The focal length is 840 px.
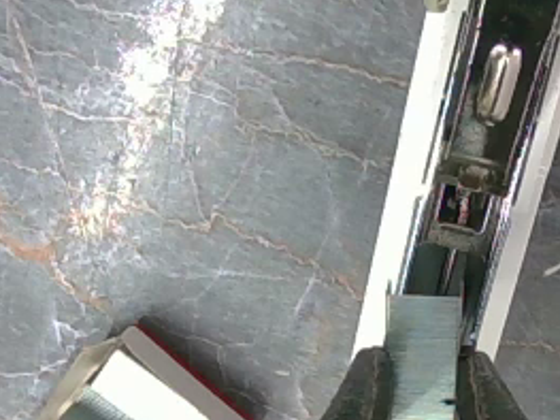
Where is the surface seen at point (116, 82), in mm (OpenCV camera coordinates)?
(-32, -26, 180)

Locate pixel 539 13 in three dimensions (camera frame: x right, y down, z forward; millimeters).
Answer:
(39, -30, 124)

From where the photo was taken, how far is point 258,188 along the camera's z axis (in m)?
0.179

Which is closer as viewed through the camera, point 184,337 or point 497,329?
point 497,329

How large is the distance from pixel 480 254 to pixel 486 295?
0.011m

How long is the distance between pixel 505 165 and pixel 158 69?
76mm

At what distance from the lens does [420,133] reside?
0.539 ft

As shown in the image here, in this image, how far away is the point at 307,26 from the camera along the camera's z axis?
6.60 inches

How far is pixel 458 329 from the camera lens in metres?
0.146

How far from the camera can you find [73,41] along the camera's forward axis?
0.590 ft

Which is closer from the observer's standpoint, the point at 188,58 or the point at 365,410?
the point at 365,410

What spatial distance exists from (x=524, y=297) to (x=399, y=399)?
4.2cm

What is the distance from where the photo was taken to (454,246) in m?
0.148

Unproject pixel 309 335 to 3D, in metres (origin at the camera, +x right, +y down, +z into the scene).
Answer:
(0.007, 0.028, 0.186)

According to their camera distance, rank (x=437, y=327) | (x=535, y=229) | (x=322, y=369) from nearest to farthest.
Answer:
(x=437, y=327)
(x=535, y=229)
(x=322, y=369)

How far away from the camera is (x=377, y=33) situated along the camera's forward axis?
0.540 feet

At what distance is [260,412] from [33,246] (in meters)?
0.062

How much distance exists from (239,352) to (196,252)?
0.082 feet

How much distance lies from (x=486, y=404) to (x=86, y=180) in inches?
4.26

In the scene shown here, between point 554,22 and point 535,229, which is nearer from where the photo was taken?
point 554,22

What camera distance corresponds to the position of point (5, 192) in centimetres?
19.3

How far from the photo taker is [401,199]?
0.171m

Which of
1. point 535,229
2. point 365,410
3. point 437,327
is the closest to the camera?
point 365,410
